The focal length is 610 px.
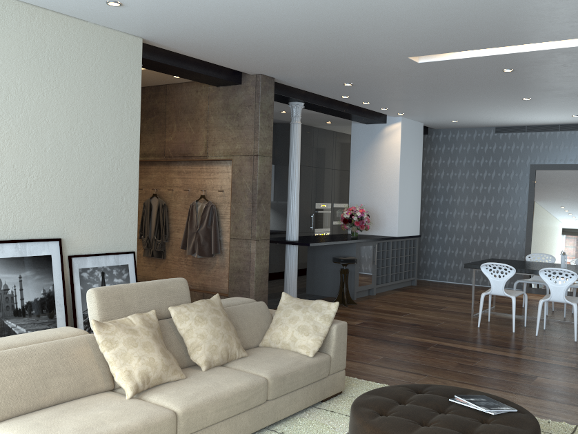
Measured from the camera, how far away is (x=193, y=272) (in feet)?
26.4

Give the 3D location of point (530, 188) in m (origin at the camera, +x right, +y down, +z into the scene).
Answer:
(4.33, -0.52, 10.82)

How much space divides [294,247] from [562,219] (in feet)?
16.5

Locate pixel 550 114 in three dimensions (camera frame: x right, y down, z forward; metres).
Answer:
(4.12, -1.62, 9.48)

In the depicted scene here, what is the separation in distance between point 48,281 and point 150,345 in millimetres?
1778

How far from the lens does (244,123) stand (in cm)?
740

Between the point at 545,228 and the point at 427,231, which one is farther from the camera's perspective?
the point at 427,231

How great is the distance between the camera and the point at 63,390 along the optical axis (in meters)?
3.35

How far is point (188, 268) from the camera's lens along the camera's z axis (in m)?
8.11

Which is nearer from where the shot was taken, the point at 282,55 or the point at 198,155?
the point at 282,55

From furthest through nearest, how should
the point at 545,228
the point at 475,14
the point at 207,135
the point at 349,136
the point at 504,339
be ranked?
the point at 349,136 > the point at 545,228 > the point at 207,135 > the point at 504,339 > the point at 475,14

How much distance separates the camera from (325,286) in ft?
31.9

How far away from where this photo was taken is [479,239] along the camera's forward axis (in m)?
11.4

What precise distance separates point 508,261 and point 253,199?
156 inches

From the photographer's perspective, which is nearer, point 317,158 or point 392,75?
point 392,75

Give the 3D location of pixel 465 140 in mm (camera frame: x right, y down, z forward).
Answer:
(3378, -1467, 11593)

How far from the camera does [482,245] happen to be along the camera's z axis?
11.4 meters

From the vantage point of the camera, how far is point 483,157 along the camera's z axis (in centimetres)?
1139

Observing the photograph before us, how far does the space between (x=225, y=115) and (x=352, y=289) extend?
137 inches

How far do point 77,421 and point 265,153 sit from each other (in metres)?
4.72

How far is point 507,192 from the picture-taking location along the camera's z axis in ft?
36.5

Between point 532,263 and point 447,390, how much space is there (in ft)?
17.5

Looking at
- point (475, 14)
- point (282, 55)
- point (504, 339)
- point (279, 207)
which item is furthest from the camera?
point (279, 207)
